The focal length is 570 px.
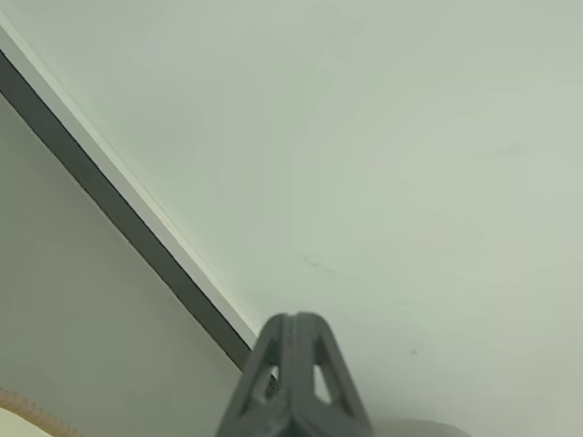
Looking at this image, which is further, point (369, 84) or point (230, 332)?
point (230, 332)

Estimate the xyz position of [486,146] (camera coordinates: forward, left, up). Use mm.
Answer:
(630, -214, 77)

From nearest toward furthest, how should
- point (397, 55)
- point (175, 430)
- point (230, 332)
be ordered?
1. point (397, 55)
2. point (175, 430)
3. point (230, 332)

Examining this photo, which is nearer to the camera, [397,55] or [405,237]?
[397,55]

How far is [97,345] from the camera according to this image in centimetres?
64.7

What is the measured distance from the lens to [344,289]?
748 mm

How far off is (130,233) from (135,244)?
0.017 metres

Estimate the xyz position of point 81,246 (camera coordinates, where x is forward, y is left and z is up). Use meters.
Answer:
(0.692, 0.259, -0.035)

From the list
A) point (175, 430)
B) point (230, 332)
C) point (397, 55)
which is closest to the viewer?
point (397, 55)

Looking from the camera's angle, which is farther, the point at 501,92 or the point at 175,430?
the point at 175,430

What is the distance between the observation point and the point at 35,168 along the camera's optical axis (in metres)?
0.682

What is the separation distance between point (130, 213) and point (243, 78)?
235mm

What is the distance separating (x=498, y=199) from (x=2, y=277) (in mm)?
554

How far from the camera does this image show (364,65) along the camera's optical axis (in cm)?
60.9

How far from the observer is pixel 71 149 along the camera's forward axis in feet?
2.304

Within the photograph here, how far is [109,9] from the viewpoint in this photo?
2.032ft

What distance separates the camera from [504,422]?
826 mm

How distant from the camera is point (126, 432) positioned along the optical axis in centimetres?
62.5

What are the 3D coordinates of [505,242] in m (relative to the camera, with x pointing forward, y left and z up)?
(0.681, -0.260, -0.030)

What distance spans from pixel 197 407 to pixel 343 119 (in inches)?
16.73

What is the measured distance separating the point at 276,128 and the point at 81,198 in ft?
0.886

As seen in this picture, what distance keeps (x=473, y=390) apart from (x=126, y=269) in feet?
1.741

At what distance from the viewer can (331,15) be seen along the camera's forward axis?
1.944 feet
